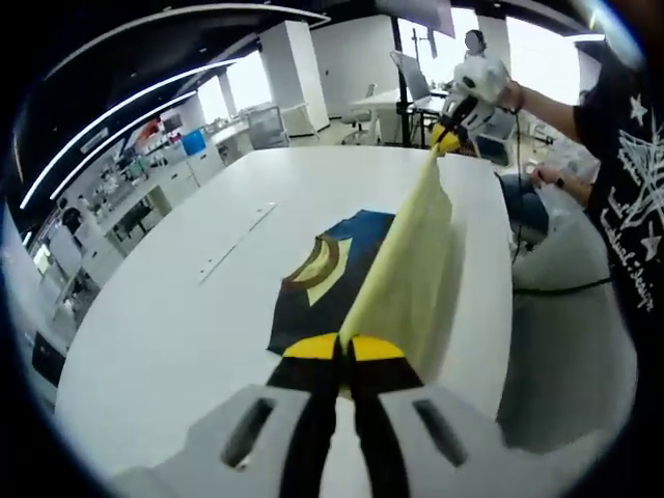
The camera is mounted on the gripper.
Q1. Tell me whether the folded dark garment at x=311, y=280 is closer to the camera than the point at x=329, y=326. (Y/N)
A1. N

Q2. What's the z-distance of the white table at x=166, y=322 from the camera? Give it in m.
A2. 0.348

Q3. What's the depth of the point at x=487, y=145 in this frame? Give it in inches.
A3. 51.7

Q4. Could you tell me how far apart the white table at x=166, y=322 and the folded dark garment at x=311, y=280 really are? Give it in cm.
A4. 35.5

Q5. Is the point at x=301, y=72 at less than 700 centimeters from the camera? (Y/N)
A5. Y

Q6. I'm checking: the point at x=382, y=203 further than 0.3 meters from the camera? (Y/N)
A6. Y

